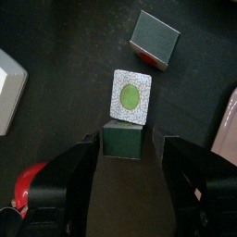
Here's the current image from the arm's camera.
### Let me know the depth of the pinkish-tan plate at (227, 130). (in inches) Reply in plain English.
The distance between the lens and the pinkish-tan plate at (227, 130) is 5.4 inches.

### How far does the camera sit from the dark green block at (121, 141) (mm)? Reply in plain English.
The estimated depth of the dark green block at (121, 141) from the camera is 129 millimeters.

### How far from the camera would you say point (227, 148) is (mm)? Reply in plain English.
The depth of point (227, 148) is 140 millimeters.

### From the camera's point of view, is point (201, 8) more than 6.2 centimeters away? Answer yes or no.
Yes

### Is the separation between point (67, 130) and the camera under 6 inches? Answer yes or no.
No

